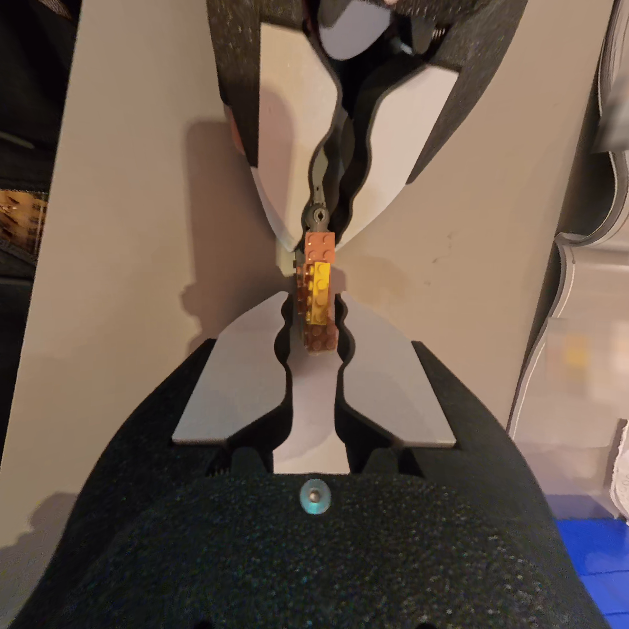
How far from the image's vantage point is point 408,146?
10.9cm

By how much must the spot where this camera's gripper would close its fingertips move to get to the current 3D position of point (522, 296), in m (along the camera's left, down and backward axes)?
(-0.164, -0.005, -0.064)

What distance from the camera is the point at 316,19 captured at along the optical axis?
83 mm

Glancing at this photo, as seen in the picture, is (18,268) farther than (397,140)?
Yes

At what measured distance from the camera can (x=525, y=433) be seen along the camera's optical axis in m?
0.239

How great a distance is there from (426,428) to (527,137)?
22.1 centimetres

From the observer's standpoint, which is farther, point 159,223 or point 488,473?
point 159,223

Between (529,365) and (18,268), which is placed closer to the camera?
(18,268)

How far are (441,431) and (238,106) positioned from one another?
11.7 cm

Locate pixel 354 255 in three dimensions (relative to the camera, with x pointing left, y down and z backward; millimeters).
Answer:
(-26, -39, -175)

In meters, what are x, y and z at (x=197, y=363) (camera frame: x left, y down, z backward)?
(0.037, 0.015, -0.084)

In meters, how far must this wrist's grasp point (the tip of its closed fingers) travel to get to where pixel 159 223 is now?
0.097

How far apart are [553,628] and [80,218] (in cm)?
21.2

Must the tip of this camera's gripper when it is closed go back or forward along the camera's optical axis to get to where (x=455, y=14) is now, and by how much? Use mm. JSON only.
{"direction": "back", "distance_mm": 68}

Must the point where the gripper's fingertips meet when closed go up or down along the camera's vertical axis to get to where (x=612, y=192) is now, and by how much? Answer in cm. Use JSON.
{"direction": "up", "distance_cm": 8.3}

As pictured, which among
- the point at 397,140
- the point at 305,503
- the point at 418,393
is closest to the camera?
the point at 305,503

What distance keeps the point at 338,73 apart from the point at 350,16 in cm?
4.8

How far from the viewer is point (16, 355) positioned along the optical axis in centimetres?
16.2

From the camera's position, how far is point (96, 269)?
0.148 meters

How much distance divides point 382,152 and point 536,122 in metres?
0.154

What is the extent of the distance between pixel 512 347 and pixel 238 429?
237 mm

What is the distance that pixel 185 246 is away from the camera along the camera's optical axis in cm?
15.4

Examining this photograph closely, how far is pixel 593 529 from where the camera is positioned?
272mm

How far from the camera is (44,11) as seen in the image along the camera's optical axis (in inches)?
6.85

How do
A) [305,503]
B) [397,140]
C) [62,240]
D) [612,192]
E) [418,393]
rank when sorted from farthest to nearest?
[612,192]
[62,240]
[397,140]
[418,393]
[305,503]

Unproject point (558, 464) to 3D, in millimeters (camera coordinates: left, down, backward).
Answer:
(-240, 147, -259)

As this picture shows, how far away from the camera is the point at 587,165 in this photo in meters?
0.193
